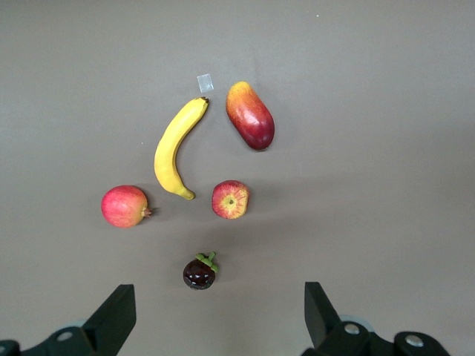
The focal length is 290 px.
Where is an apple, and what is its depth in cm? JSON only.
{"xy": [230, 199], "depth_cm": 49.7}
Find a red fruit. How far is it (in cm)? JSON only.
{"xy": [124, 204], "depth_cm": 49.9}
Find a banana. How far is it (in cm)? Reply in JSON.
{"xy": [190, 114], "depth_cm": 49.8}
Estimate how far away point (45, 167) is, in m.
0.553
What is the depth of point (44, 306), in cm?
60.8
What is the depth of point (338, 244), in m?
0.575
